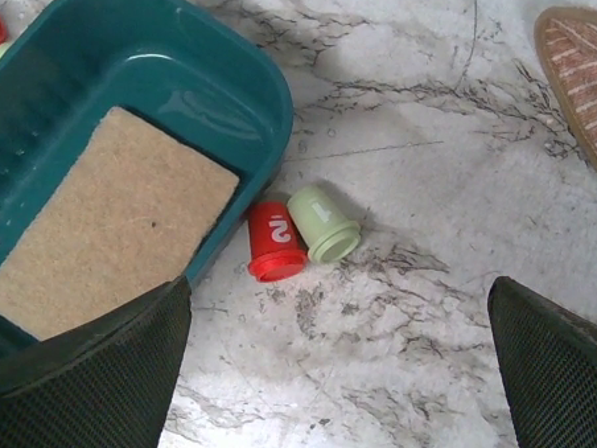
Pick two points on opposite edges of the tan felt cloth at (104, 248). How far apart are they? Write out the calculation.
Actual size ≈ 14.8 cm
Edge pixels: (41, 339), (180, 142)
Apparent size = √((180 − 41)² + (339 − 142)²) = 241 px
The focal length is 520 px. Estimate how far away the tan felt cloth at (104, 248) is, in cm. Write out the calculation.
Distance = focal length × actual size / apparent size = 520 × 14.8 / 241 = 31.9 cm
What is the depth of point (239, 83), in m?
0.34
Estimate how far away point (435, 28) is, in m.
0.37
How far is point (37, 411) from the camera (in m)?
0.07
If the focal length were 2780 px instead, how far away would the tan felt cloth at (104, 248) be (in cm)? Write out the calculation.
Distance = focal length × actual size / apparent size = 2780 × 14.8 / 241 = 170.7 cm
